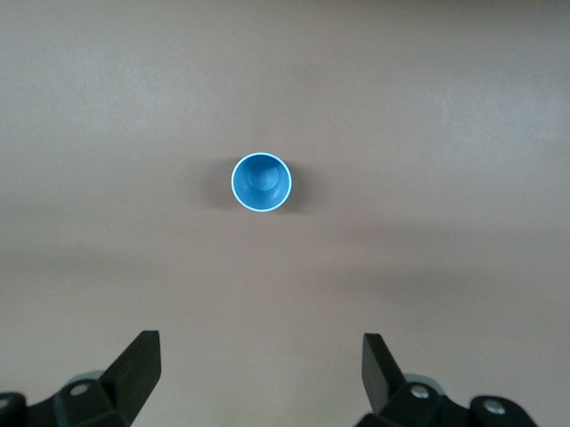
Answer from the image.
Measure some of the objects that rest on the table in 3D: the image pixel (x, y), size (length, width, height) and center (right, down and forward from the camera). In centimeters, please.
- blue cup: [261, 181], [8.2, 8.2, 7.2], [-3.4, -5.0, 52.0] cm

